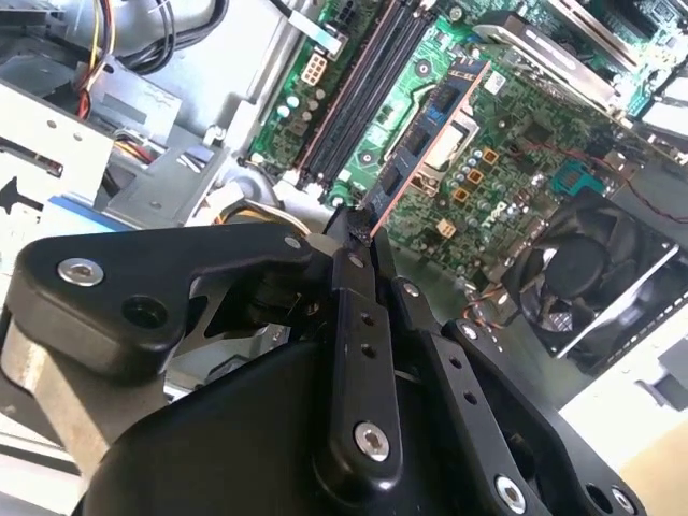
### how far away is point (75, 401) from the camera in this shot
6.2 centimeters

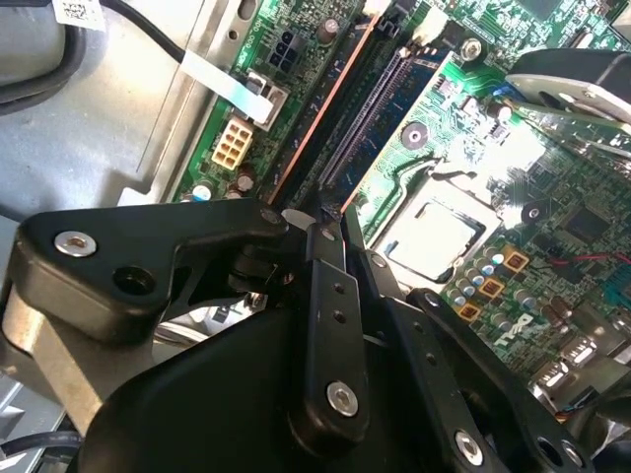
### how far away is point (101, 279) from the camera in this shot
6.5 centimeters

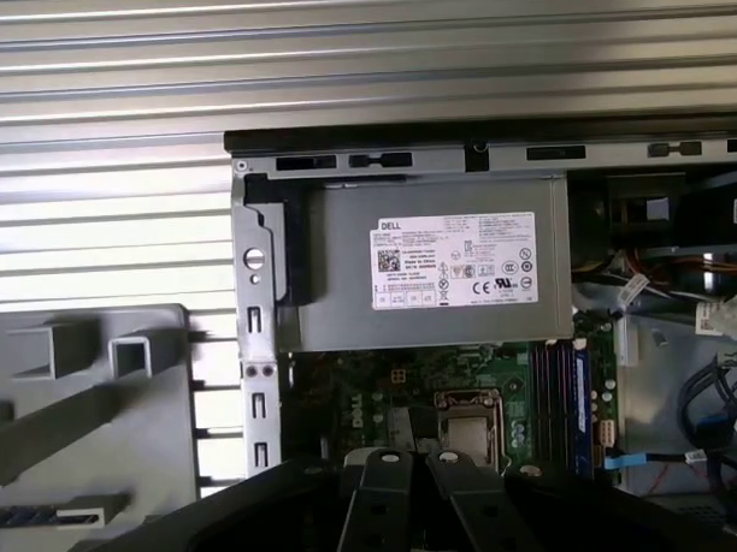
### how far away is point (508, 85) from the camera in this shot
36.9 centimeters

